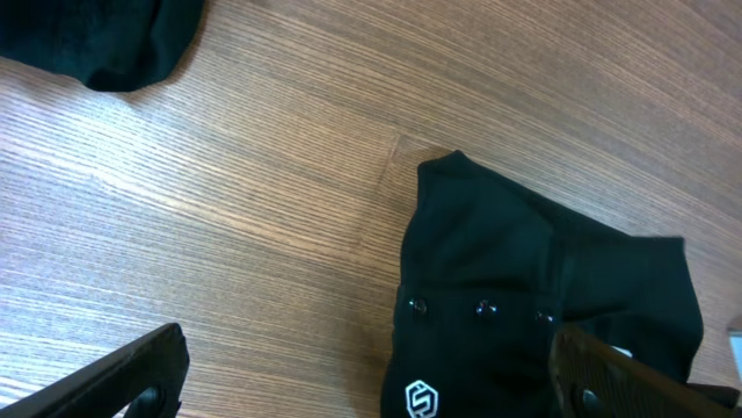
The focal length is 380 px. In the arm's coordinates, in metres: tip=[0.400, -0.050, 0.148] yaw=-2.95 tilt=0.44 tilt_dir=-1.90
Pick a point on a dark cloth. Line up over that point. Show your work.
Dark cloth: pixel (111, 42)
Going straight down, the gripper lands at: (314, 242)
Gap right in the picture ≈ -0.103 m
Gap up in the picture ≈ 0.109 m
Picture right, in the arm's axes = (cos(yaw), sin(yaw)) = (cos(-2.95), sin(-2.95)) = (-0.982, -0.190)
Picture up, in the arm's axes = (-sin(yaw), cos(yaw)) = (0.190, -0.982)
Move = gap right × picture right + gap up × picture up = -0.103 × (-0.982, -0.190) + 0.109 × (0.190, -0.982) = (0.122, -0.087) m
New position = tip + move = (0.400, -0.050) + (0.122, -0.087) = (0.522, -0.137) m
Distance to move = √(0.122² + (-0.087)²) = 0.150 m
Lined up already (within 0.02 m)? 0.150 ≥ 0.02, so no
